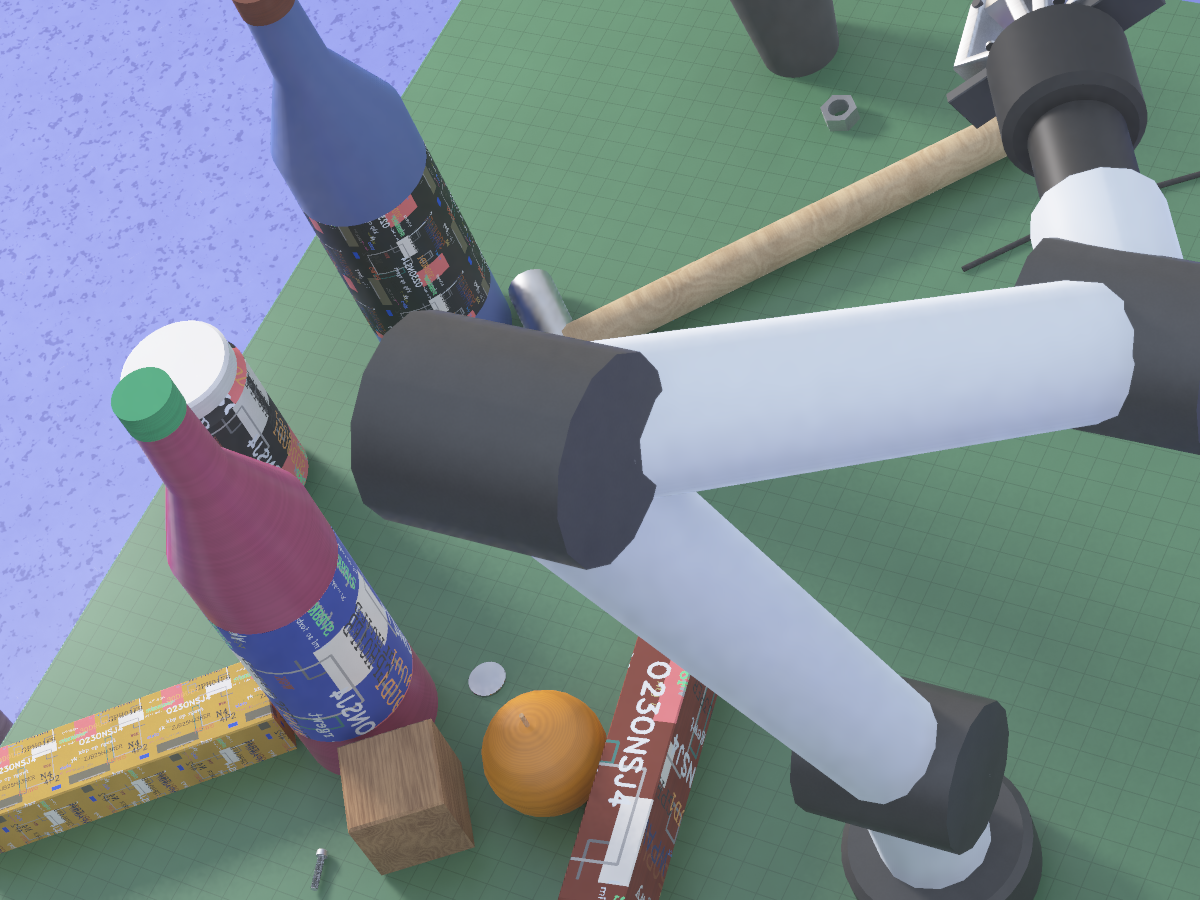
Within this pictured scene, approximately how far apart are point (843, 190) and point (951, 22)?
0.15 meters

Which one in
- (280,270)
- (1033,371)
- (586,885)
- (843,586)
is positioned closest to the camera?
(1033,371)

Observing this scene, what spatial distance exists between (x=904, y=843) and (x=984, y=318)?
37.5cm

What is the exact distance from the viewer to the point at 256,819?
1.51m

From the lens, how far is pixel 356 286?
5.194ft

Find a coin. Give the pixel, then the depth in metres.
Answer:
[487,679], 1.520 metres

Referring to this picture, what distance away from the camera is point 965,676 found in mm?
1440

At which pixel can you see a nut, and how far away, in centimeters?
[839,106], 167.5 centimeters

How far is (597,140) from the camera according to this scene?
5.648 ft

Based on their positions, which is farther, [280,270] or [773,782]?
[280,270]

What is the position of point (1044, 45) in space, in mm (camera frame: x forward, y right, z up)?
(1151, 179, 163)

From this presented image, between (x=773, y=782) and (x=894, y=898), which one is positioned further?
(x=773, y=782)

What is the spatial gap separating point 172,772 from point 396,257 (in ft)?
0.99

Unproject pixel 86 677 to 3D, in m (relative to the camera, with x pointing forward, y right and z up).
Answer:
(1.602, -0.288, -0.128)

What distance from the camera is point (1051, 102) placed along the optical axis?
3.748 feet

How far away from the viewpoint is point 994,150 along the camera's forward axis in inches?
63.21

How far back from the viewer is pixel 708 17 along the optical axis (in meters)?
1.75

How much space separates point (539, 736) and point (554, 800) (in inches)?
1.32

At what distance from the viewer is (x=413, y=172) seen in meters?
1.53
